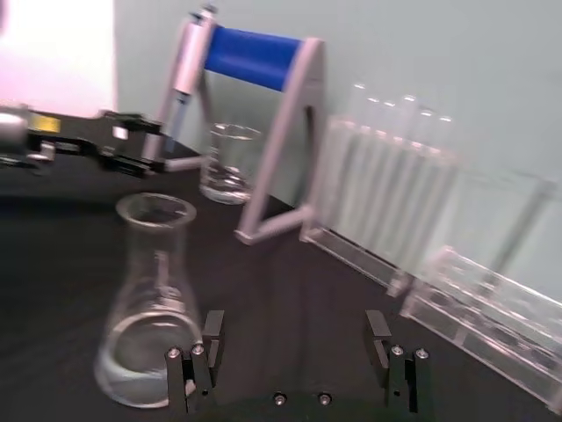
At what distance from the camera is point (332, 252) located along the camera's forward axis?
0.493 metres

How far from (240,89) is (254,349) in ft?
1.657

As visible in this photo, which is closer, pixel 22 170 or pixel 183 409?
pixel 183 409

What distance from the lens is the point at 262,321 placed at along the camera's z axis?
353 mm

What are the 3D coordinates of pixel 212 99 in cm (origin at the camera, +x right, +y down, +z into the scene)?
(-13.9, -23.5, 72.7)

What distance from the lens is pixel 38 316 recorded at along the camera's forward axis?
0.308m

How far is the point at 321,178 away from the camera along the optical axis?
479mm

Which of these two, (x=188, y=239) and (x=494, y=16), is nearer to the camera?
(x=494, y=16)

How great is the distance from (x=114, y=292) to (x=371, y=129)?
34.5 cm

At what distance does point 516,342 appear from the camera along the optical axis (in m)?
0.365

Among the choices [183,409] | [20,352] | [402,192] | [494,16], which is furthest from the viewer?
[402,192]

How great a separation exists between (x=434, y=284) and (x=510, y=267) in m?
0.085

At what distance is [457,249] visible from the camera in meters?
0.432

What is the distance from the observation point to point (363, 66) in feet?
1.554

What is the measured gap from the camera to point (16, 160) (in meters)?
0.396

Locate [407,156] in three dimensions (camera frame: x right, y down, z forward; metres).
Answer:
(0.164, -0.070, 0.437)

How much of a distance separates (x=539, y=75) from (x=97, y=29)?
3.388ft

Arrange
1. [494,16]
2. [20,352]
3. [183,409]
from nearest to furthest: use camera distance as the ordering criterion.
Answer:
1. [183,409]
2. [20,352]
3. [494,16]

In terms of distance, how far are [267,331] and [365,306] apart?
0.422 ft

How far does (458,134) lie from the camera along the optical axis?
405 millimetres

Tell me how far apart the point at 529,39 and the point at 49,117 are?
1.693ft

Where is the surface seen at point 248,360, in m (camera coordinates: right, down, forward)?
(-0.027, 0.133, 0.307)
